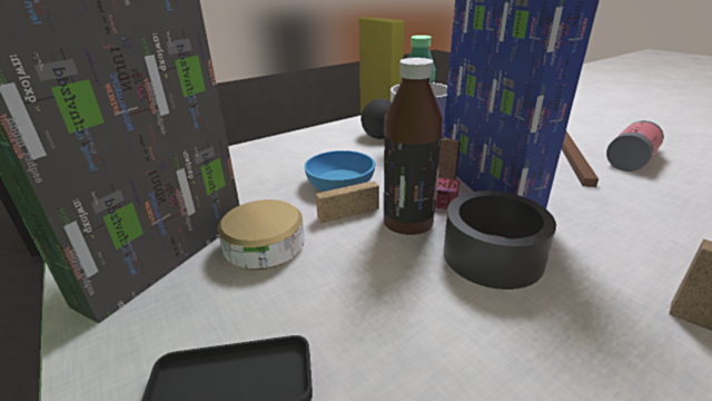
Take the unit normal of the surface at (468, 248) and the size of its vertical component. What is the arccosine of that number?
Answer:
90°.
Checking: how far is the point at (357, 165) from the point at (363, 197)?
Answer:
10.9 centimeters.
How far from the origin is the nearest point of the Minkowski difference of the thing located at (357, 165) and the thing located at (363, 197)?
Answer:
2.1 centimeters.
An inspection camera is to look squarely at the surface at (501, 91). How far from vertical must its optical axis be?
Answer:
90°.
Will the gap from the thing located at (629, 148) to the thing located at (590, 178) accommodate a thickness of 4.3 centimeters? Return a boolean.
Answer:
False
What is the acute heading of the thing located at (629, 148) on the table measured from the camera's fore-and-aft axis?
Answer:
45°.
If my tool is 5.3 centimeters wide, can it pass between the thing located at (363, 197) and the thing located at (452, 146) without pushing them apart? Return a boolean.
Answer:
True
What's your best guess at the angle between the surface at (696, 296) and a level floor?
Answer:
90°.
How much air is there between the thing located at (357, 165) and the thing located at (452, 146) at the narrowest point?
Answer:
8.3 centimeters.
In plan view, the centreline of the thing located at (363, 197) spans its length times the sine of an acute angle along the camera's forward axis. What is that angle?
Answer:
23°.
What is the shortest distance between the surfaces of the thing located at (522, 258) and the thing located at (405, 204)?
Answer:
2.5 centimeters.
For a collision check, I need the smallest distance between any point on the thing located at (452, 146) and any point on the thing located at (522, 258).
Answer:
9.5 centimeters.
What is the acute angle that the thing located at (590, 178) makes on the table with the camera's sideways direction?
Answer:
77°.
